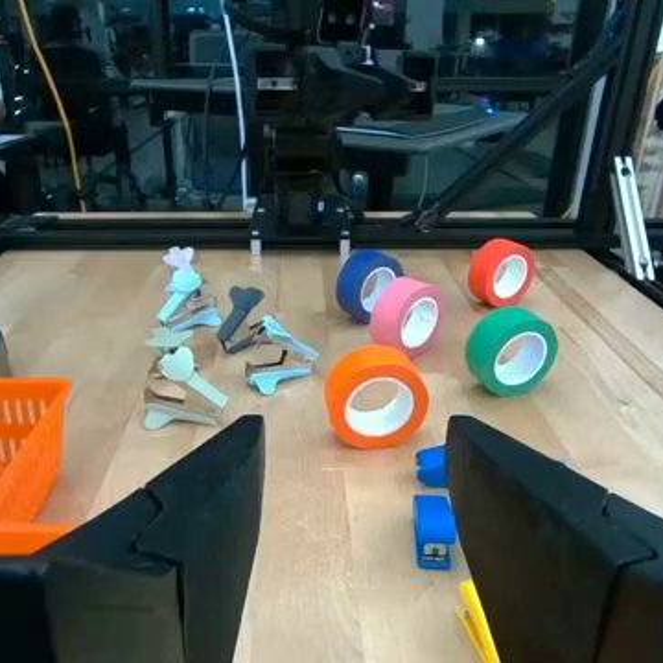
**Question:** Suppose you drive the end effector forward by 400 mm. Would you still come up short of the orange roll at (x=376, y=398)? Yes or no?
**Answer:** No.

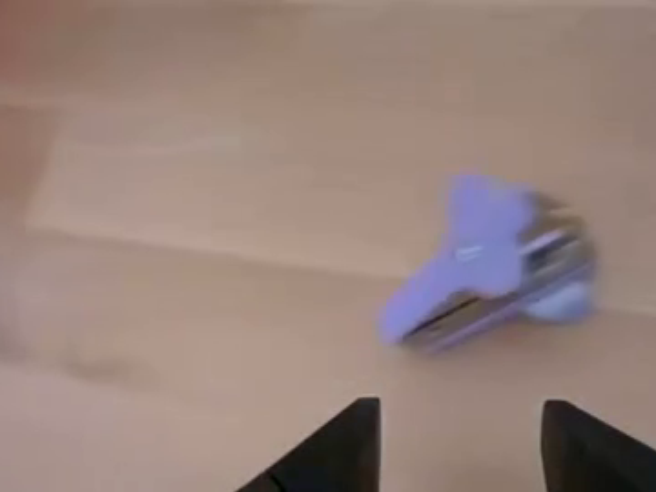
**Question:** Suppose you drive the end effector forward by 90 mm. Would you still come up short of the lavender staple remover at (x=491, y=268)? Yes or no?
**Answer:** No.

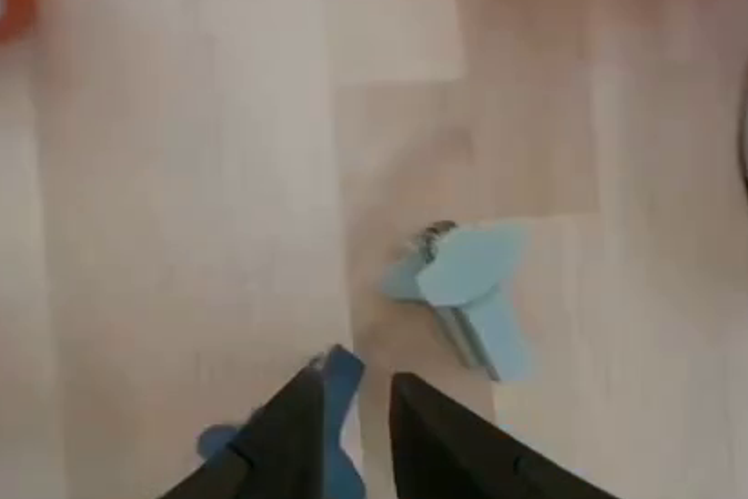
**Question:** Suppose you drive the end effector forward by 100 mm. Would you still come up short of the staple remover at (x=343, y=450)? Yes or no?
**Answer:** No.

